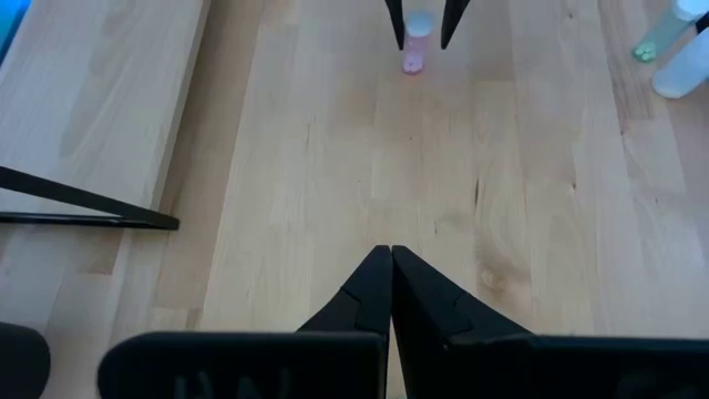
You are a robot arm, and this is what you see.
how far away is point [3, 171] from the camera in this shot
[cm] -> 18.5 centimetres
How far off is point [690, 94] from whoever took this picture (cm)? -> 35.1 centimetres
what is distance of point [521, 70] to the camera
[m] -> 0.372 metres
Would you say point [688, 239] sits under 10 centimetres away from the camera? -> No
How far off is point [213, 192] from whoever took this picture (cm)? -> 35.1 centimetres
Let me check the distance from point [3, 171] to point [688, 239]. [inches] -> 19.2 inches
